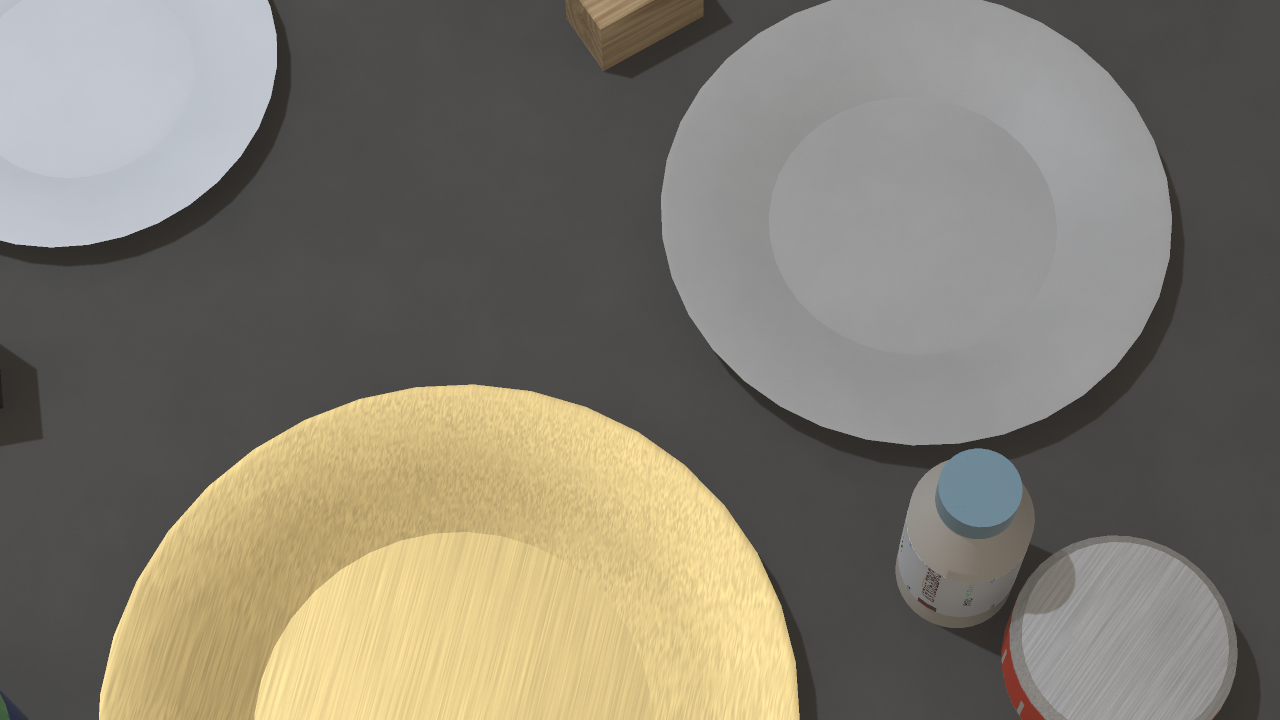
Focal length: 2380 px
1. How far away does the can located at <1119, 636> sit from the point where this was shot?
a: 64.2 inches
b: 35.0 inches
b
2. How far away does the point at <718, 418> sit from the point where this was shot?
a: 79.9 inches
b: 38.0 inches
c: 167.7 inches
b
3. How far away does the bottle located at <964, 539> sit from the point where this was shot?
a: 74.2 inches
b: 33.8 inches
b
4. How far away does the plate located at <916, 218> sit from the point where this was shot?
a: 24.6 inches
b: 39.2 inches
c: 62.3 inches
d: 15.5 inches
b
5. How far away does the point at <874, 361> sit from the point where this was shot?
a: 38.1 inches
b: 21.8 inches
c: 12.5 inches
a
